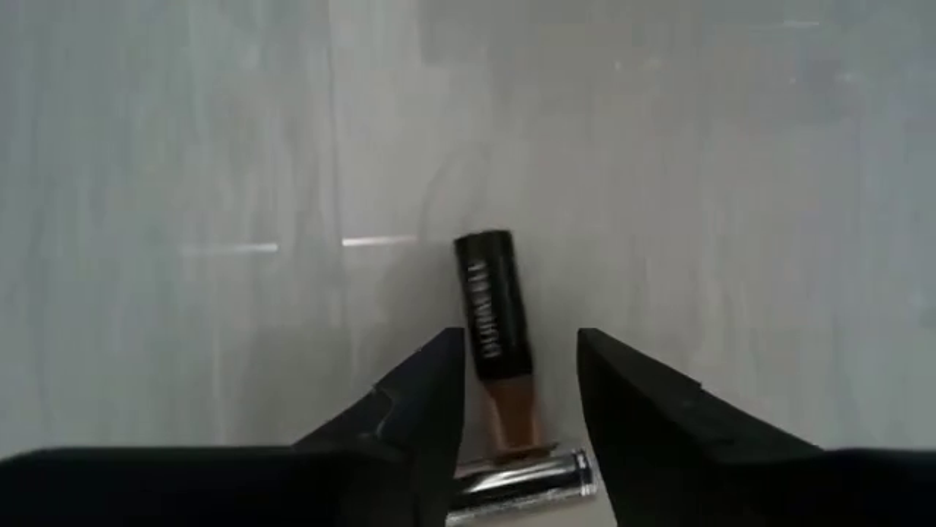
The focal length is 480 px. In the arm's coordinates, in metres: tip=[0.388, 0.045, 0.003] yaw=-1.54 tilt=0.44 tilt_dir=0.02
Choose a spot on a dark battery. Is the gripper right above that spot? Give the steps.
Dark battery: pixel (495, 299)
Going straight down, the gripper lands at: (518, 347)
Offset right in the picture ≈ -0.006 m
Offset up in the picture ≈ 0.011 m
Picture right, in the arm's axes = (cos(yaw), sin(yaw)) = (cos(-1.54), sin(-1.54)) = (0.031, -1.000)
Picture up, in the arm's axes = (-sin(yaw), cos(yaw)) = (1.000, 0.031)
Move = offset right · picture right + offset up · picture up = -0.006 · (0.031, -1.000) + 0.011 · (1.000, 0.031) = (0.011, 0.006) m
Target = tip + move = (0.388, 0.045) + (0.011, 0.006) = (0.399, 0.051) m
Distance to move = √(0.011² + 0.006²) = 0.013 m
Lined up (within 0.02 m)? 0.013 < 0.02, so yes
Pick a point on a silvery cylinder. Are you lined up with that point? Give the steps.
Silvery cylinder: pixel (522, 476)
Going straight down, the gripper lands at: (518, 347)
Offset right in the picture ≈ 0.001 m
Offset up in the picture ≈ -0.028 m
Picture right, in the arm's axes = (cos(yaw), sin(yaw)) = (cos(-1.54), sin(-1.54)) = (0.031, -1.000)
Picture up, in the arm's axes = (-sin(yaw), cos(yaw)) = (1.000, 0.031)
Move = offset right · picture right + offset up · picture up = 0.001 · (0.031, -1.000) + (-0.028) · (1.000, 0.031) = (-0.028, -0.002) m
Target = tip + move = (0.388, 0.045) + (-0.028, -0.002) = (0.360, 0.043) m
Distance to move = √((-0.028)² + (-0.002)²) = 0.028 m
Lined up (within 0.02 m)? 0.028 ≥ 0.02, so no
